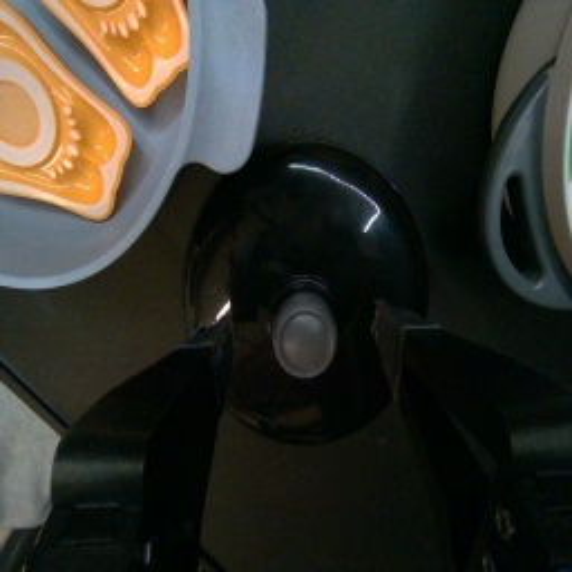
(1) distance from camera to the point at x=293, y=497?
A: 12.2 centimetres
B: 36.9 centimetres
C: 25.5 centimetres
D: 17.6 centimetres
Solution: D: 17.6 centimetres
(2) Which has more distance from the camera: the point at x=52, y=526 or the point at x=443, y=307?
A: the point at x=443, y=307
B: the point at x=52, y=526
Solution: A: the point at x=443, y=307
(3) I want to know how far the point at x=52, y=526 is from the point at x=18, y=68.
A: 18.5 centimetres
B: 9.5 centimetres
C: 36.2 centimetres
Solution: B: 9.5 centimetres
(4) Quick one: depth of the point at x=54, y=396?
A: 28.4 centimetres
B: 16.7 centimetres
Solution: B: 16.7 centimetres
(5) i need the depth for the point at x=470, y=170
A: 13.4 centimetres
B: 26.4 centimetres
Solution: A: 13.4 centimetres
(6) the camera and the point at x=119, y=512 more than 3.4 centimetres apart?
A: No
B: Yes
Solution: B: Yes
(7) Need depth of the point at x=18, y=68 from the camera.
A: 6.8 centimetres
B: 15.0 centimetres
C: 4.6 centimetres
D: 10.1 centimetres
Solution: D: 10.1 centimetres
